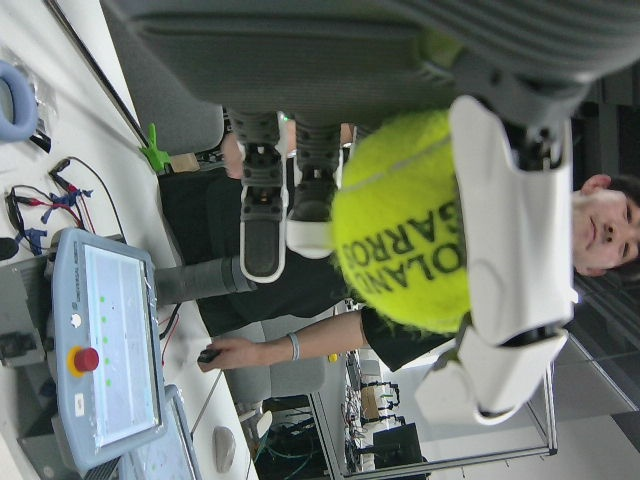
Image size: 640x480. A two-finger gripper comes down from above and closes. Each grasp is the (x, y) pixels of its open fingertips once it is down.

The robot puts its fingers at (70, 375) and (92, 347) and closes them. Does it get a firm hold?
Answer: Yes

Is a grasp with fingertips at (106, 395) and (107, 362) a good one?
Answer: No

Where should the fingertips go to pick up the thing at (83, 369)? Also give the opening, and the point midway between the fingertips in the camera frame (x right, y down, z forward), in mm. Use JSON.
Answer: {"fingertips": [[79, 340], [83, 381]], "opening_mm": 50, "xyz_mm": [-294, 151, 566]}

